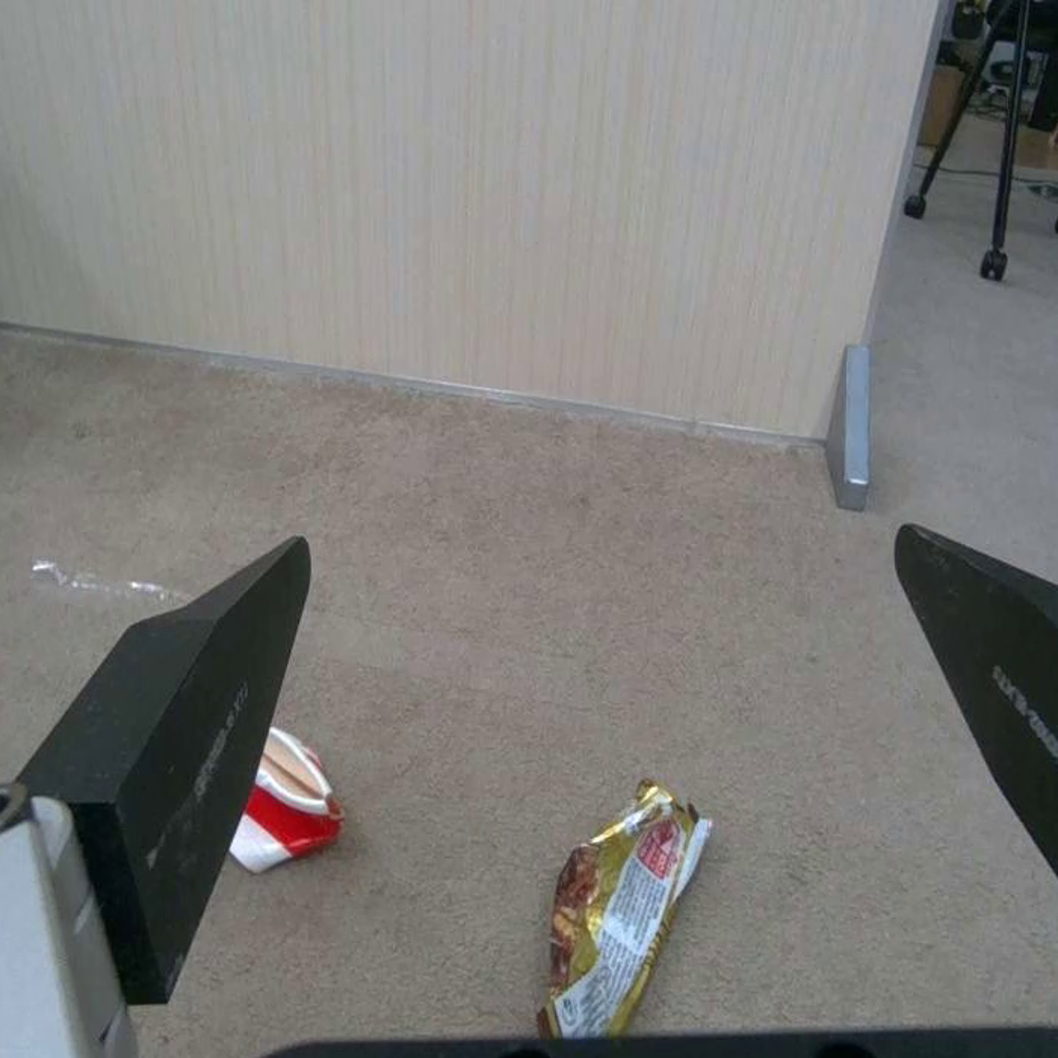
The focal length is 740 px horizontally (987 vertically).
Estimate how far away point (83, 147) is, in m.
0.967
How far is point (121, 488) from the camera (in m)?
0.805
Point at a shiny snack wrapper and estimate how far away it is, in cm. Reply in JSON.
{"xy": [623, 909], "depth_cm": 47.3}
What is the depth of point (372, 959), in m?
0.457
